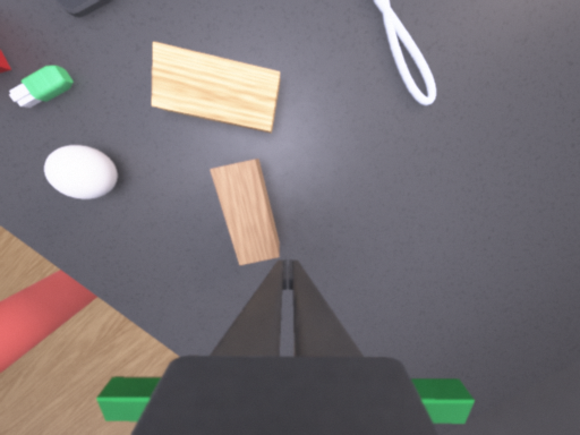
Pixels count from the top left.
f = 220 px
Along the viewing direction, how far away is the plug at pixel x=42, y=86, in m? 0.168 m or so.
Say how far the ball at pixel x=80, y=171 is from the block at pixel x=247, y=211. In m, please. The distance is about 0.126 m.
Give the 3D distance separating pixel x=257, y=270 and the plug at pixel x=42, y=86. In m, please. roughly 0.233 m
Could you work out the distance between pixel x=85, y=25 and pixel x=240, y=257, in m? Looks like 0.219 m.
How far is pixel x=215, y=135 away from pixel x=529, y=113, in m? About 0.287 m, straight-line.
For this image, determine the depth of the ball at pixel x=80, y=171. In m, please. It's 0.162 m away.
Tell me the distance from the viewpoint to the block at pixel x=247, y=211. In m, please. Approximately 0.184 m.
